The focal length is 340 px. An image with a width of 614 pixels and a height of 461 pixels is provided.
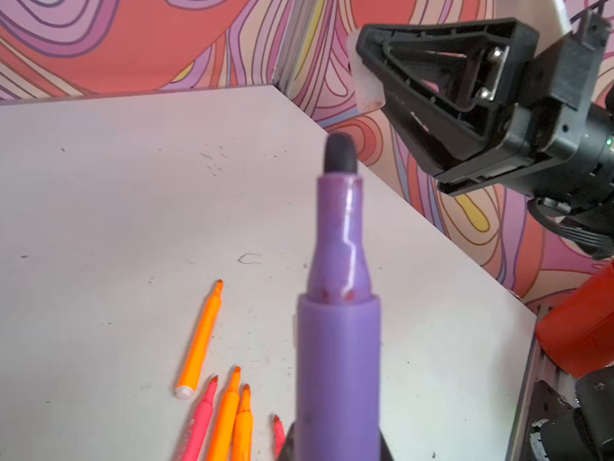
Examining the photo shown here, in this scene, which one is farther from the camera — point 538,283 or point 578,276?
point 538,283

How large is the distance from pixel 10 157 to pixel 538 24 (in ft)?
1.665

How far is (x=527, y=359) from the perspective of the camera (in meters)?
0.495

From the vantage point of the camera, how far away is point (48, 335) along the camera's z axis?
0.299 meters

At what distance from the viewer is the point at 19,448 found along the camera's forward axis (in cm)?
24.5

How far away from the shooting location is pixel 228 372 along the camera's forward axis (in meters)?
0.329

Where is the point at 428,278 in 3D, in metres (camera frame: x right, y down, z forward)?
(0.200, 0.073, 0.537)

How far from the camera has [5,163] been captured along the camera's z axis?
0.401m

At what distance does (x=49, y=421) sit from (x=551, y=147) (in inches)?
14.11

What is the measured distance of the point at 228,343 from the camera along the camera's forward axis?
348 millimetres

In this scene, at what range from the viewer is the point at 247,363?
13.40 inches

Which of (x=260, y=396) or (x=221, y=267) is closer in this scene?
(x=260, y=396)

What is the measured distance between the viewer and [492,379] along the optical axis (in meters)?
0.442

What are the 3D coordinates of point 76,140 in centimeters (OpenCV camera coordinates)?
(-29.0, -10.6, 46.4)

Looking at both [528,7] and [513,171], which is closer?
[513,171]

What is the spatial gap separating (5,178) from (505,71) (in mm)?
471

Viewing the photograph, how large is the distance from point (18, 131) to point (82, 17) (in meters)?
0.176
